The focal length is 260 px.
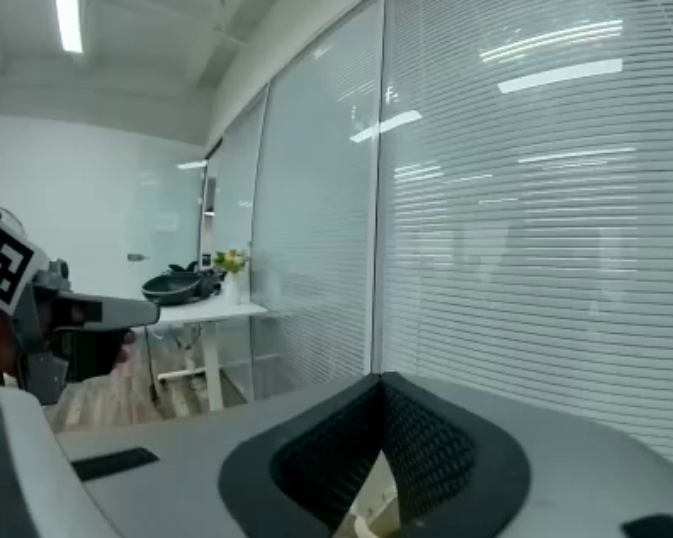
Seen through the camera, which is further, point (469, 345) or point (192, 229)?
point (192, 229)

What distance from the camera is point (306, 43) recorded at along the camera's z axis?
1037 millimetres

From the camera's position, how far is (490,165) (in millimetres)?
472

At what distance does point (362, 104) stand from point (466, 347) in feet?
2.704

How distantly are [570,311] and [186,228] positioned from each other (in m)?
2.774

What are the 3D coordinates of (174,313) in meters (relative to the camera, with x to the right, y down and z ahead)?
(-0.666, 0.187, 1.016)

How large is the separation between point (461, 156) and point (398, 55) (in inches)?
18.21

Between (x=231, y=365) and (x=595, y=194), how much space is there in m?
2.122

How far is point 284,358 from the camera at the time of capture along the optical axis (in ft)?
3.906

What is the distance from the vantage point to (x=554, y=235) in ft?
1.245

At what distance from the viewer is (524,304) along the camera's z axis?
0.435 meters

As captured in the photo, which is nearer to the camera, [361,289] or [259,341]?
[361,289]

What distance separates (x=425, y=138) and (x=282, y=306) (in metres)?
0.908

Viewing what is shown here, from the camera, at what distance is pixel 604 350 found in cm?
31.1

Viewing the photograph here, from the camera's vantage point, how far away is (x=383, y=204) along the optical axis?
2.377 ft

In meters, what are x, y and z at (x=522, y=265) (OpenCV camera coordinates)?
(0.373, 0.001, 0.435)

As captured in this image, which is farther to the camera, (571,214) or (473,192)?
(473,192)

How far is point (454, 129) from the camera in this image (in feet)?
1.748

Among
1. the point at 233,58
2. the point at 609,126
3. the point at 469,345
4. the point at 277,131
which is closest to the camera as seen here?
the point at 609,126

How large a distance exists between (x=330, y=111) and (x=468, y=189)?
687 millimetres

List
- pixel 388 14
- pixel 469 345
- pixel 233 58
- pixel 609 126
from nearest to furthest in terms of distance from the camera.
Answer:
1. pixel 609 126
2. pixel 469 345
3. pixel 388 14
4. pixel 233 58

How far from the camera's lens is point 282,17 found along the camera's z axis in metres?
1.259

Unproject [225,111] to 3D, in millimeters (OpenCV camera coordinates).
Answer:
(-1016, -1317, 1968)
